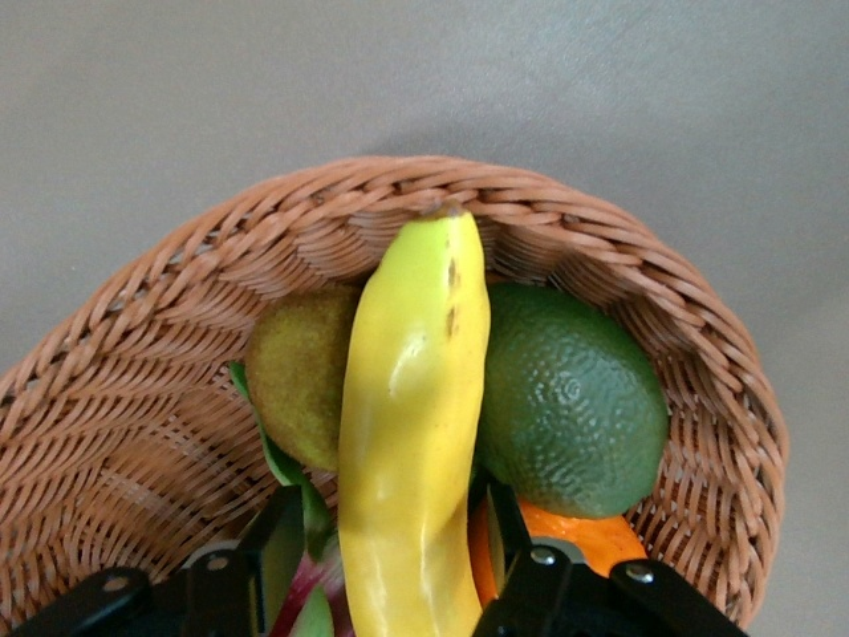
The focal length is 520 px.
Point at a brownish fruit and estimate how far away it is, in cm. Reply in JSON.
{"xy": [296, 373], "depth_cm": 16.2}
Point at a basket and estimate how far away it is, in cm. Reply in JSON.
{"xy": [118, 386], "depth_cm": 17.7}
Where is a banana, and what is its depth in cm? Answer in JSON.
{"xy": [410, 386], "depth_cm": 12.8}
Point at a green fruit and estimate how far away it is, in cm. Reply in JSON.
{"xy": [572, 397], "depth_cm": 14.8}
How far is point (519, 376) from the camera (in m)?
0.150
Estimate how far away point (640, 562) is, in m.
0.107
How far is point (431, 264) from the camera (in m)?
0.127
